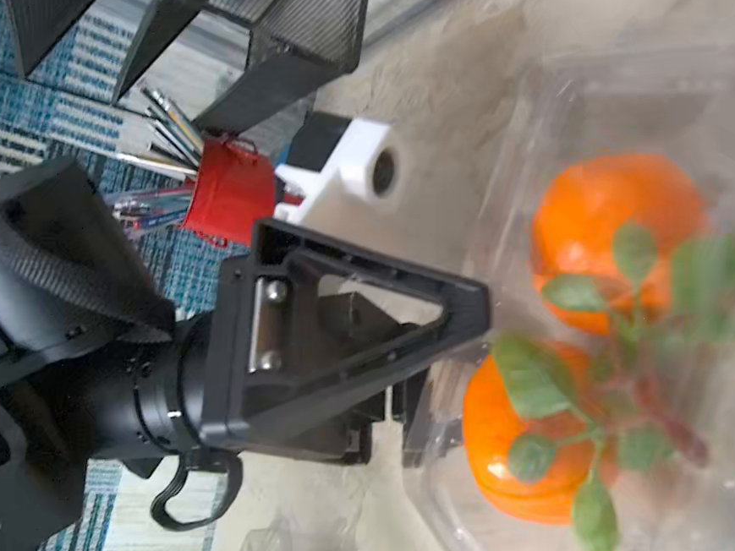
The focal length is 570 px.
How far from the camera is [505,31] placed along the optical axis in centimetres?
35.6

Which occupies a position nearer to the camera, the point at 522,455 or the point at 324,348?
the point at 522,455

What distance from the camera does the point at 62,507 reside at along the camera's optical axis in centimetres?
25.0

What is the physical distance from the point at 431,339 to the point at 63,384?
0.173 m

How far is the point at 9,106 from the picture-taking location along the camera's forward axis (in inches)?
26.20

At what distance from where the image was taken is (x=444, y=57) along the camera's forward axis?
426mm

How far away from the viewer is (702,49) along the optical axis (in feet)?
0.712

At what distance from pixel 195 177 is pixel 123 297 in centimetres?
36.7

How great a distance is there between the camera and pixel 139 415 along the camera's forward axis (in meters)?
0.260

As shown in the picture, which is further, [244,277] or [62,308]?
[62,308]

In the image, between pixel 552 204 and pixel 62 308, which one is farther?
pixel 62 308

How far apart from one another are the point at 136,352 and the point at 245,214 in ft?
1.132

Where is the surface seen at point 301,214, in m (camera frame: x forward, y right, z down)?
(0.255, -0.026, -0.024)

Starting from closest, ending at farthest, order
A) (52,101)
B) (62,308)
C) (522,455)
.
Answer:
1. (522,455)
2. (62,308)
3. (52,101)

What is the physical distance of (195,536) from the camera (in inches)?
29.90

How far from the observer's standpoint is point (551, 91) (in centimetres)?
30.0

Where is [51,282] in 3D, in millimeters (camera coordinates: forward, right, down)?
(233, -112, 3)

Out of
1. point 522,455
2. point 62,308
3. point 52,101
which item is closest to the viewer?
point 522,455

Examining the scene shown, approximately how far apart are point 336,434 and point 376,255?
2.97 inches

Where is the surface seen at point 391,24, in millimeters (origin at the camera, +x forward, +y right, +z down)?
(541, 27, -216)

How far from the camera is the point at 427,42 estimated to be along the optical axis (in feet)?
1.502

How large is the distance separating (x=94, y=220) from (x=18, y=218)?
2.5 centimetres

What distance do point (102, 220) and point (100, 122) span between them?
0.491 metres
